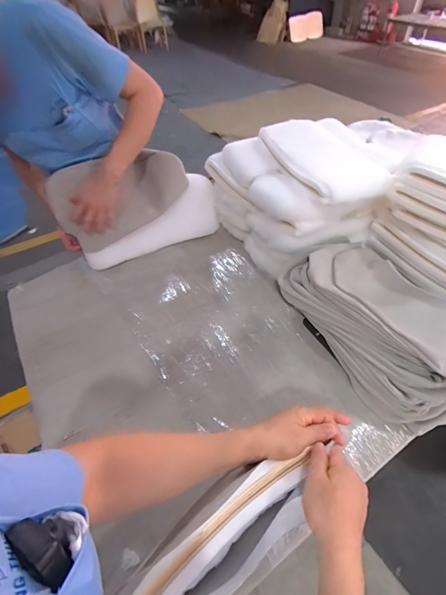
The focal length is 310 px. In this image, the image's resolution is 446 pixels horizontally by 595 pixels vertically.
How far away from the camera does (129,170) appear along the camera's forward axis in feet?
2.978

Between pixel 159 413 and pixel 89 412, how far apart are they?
0.170 metres

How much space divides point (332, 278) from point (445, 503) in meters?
1.112

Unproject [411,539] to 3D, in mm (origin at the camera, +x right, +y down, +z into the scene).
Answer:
(705, 904, 1162)

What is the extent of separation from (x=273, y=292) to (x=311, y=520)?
0.669 m

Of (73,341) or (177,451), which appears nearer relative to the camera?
(177,451)

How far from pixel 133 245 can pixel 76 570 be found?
35.64 inches

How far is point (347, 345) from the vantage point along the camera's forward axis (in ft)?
2.430

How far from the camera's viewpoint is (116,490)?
0.379m

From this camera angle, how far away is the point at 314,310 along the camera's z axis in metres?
0.790

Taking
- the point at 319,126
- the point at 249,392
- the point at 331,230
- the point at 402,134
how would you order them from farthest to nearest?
the point at 402,134 > the point at 319,126 > the point at 331,230 > the point at 249,392

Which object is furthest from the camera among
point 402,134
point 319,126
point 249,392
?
point 402,134

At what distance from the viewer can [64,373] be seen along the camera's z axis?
79.8 centimetres

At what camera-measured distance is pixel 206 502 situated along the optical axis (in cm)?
43.8

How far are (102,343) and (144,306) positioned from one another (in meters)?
0.164

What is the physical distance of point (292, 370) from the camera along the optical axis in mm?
795

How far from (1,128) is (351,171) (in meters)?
0.981

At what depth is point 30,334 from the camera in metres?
0.876

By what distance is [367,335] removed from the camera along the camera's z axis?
2.348 feet

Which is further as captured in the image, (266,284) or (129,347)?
(266,284)

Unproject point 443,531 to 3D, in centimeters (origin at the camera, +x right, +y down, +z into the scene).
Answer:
(82.4, 87.5, 116.1)

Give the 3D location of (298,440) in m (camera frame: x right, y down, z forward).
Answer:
(0.112, 0.213, 0.462)

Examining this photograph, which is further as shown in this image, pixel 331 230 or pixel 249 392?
pixel 331 230
